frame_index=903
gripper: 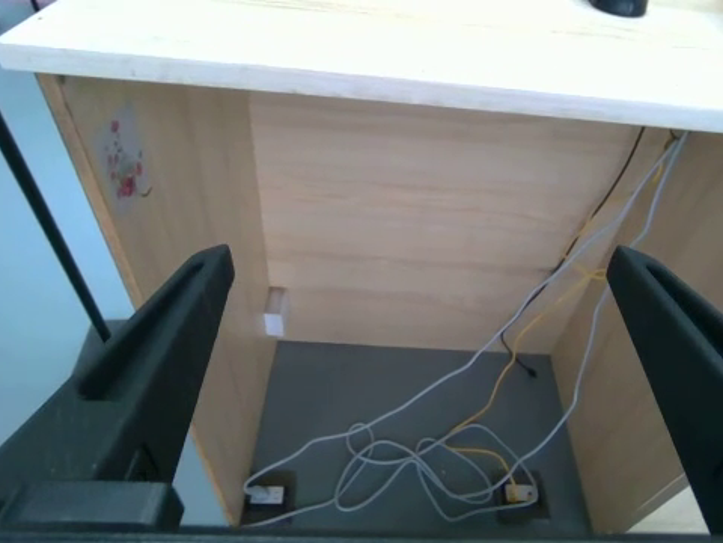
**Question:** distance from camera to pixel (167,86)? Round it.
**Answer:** ~54cm

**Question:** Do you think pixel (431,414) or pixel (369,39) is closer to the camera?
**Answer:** Pixel (369,39)

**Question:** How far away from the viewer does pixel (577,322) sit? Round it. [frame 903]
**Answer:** ~115cm

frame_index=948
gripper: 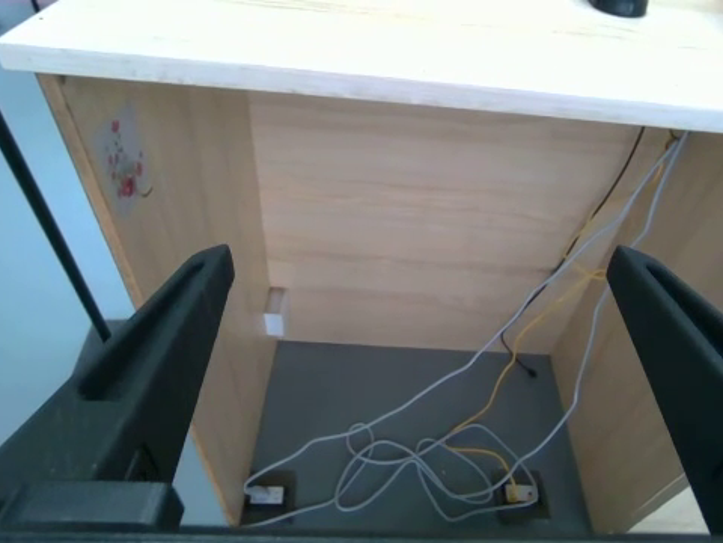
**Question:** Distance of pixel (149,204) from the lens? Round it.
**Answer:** ~51cm

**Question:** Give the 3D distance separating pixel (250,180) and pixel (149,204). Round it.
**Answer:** ~41cm

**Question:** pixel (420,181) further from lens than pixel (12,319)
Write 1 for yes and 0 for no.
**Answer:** 0

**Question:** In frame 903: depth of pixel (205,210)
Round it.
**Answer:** ~68cm

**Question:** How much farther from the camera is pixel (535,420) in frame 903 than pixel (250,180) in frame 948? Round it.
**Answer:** 27cm

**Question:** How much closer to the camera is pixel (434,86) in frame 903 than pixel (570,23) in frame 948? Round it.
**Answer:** 9cm

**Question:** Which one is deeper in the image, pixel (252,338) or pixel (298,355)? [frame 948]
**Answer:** Pixel (298,355)

